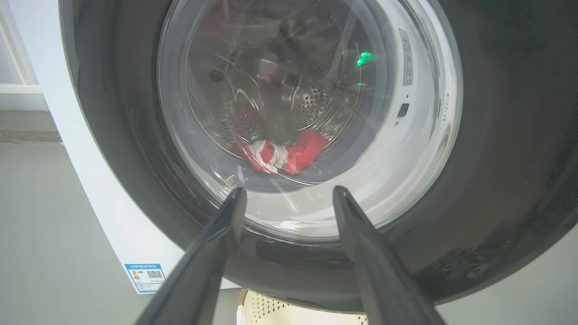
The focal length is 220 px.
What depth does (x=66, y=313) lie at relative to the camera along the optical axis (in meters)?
0.438

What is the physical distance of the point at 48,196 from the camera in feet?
2.261

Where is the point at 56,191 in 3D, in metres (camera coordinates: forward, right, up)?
(0.712, -0.793, -0.062)

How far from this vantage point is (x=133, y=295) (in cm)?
49.3

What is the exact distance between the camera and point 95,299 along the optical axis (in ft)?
1.549

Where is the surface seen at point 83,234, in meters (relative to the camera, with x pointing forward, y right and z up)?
(0.598, -0.583, -0.174)

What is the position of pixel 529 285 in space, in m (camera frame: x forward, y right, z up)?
(0.651, 0.770, -0.359)

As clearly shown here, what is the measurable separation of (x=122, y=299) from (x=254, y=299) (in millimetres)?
315

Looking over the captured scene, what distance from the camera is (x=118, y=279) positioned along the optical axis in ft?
1.697

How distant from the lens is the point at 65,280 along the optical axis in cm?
49.1

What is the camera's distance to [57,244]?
0.559 meters

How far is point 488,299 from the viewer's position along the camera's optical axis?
59.7cm

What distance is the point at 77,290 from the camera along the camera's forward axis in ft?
1.571
